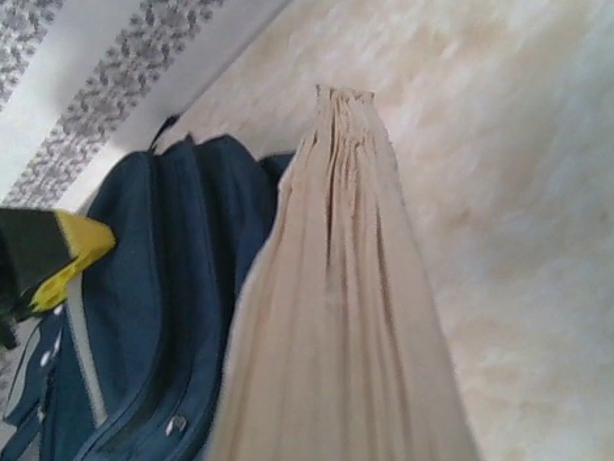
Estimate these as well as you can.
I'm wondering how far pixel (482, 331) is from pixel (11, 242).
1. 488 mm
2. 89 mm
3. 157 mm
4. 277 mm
4.
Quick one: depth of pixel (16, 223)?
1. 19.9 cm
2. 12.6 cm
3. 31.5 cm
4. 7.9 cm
3.
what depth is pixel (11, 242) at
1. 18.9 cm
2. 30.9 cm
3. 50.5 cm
2.
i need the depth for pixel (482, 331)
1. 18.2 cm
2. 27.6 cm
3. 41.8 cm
2.
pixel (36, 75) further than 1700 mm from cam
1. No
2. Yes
1.
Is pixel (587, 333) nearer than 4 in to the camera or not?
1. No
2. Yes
1.
